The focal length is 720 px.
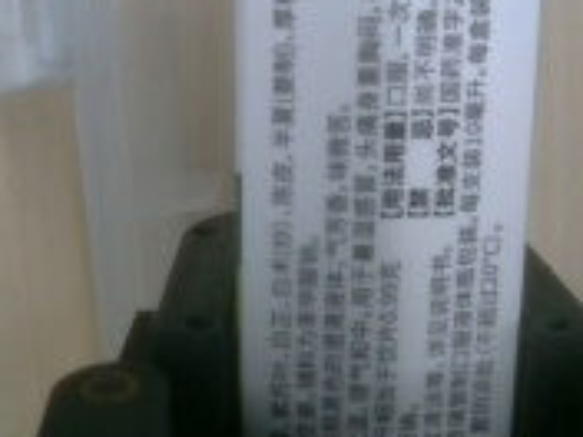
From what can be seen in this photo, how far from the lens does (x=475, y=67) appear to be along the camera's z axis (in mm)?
71

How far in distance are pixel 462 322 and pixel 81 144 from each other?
0.624ft

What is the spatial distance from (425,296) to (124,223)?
0.608 feet

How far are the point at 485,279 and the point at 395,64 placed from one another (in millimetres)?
24

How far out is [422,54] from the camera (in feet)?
0.231

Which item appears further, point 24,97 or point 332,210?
point 24,97

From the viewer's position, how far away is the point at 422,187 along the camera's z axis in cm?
7.3

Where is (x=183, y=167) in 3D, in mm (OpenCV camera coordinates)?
(-36, -17, 243)

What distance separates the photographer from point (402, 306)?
7.4 centimetres

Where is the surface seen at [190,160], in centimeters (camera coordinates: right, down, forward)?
(-3.4, -2.0, 24.3)

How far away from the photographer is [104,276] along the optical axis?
24.8 centimetres

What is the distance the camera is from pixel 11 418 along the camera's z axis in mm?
255

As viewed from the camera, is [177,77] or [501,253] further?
[177,77]

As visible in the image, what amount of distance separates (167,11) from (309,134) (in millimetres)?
178

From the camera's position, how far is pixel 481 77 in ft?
0.235

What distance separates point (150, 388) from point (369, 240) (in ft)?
0.087

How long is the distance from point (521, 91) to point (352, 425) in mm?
39

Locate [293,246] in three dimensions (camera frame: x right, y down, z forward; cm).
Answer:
(0.0, 0.3, 7.3)

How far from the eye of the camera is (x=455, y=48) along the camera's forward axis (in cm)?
7.1

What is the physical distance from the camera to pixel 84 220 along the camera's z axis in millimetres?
244

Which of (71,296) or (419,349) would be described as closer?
(419,349)
